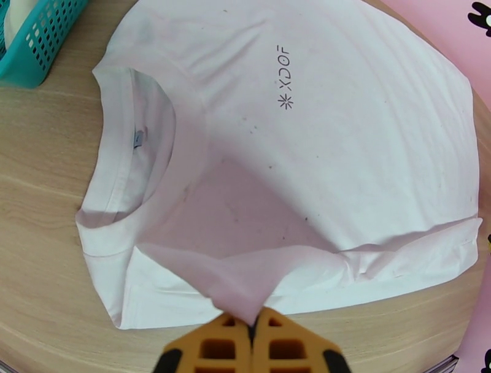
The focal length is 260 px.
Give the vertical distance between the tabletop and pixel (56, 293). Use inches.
approximately 0.0 inches
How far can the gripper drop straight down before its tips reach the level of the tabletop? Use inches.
approximately 5.6 inches
